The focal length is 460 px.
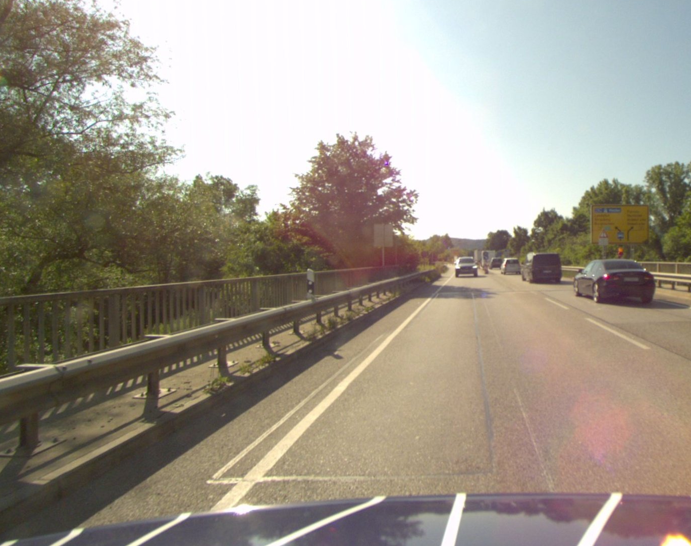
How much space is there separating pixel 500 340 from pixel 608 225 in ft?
79.0

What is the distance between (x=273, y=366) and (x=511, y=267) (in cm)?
3684

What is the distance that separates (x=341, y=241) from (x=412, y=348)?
22.9 metres

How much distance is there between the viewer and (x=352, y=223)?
2780 centimetres

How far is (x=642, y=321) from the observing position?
32.0 feet

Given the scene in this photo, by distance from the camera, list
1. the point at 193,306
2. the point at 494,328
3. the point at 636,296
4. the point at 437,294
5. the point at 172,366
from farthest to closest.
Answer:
the point at 437,294
the point at 636,296
the point at 494,328
the point at 193,306
the point at 172,366

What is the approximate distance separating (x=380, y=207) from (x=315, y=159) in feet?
16.4

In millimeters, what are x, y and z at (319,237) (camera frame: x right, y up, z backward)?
(-1281, 2221, -30455)

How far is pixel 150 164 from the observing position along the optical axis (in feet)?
47.5

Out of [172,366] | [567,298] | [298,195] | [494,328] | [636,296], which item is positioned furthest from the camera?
[298,195]

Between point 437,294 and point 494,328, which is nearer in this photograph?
point 494,328

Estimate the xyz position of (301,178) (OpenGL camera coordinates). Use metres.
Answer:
(-2.48, 6.13, -31.37)

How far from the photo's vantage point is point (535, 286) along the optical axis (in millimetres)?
22110

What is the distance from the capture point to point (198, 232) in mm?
11177

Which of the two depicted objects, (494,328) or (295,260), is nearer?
(494,328)

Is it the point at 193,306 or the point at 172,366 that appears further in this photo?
the point at 193,306

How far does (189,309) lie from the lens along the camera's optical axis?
26.2ft

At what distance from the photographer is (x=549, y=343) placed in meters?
8.09

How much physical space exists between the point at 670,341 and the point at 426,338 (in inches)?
188

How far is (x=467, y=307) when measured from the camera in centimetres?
1508

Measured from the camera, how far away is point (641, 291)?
38.6ft

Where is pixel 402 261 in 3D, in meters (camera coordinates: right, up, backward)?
(4.09, 0.78, -31.12)

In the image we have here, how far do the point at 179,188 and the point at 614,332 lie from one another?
37.3 ft
